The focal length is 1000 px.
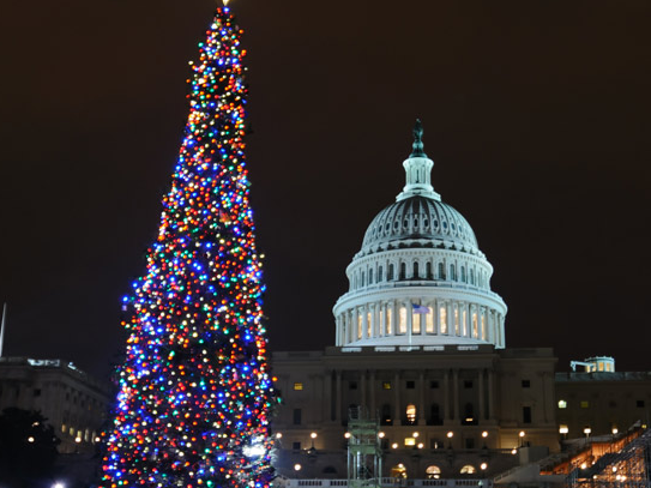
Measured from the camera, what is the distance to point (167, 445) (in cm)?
3073

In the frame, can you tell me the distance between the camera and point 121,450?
3082 centimetres

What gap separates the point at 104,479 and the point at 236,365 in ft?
17.4

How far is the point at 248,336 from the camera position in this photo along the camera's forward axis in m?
32.4

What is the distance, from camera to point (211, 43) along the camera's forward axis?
35987mm

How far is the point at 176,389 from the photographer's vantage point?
3114cm

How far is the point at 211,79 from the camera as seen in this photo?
35231 millimetres

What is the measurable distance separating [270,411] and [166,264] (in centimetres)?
588

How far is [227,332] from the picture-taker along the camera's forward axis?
105ft

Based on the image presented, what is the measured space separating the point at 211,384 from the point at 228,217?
5686 mm

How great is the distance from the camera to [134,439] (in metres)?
30.8

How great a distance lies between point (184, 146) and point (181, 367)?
25.7 feet

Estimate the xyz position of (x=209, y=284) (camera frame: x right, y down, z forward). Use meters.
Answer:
(-3.78, 1.33, 32.49)

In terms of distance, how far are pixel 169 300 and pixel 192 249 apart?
182cm

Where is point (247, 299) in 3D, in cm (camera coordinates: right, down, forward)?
(-257, 182, 3291)

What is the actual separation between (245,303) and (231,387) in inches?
114

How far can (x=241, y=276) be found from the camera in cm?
3300

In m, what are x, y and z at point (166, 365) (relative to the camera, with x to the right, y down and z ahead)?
(-4.99, 3.80, 31.33)
